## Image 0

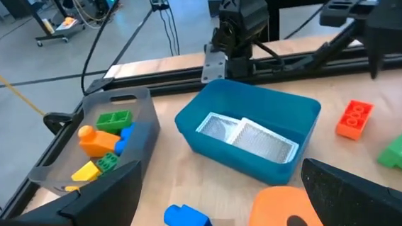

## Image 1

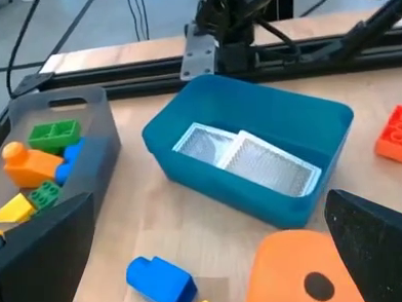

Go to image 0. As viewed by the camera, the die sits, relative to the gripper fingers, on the right.
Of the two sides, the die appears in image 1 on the right.
